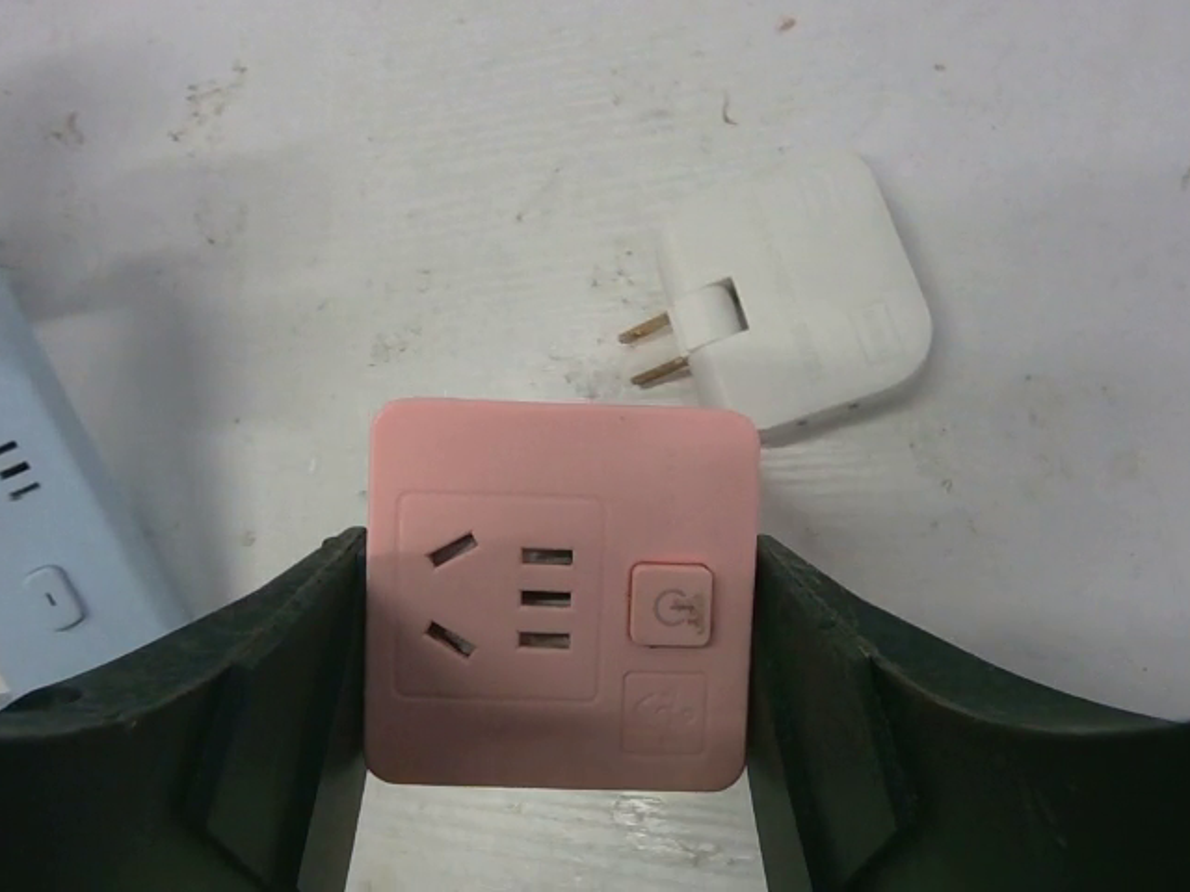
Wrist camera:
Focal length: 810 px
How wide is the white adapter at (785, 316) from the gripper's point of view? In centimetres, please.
My estimate is 7.5 cm.
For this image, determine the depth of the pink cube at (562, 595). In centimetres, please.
Roughly 11.9 cm.
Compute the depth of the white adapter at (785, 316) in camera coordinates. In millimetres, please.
195 mm, roughly.
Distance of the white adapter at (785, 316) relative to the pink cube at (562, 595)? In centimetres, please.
I get 10.7 cm.
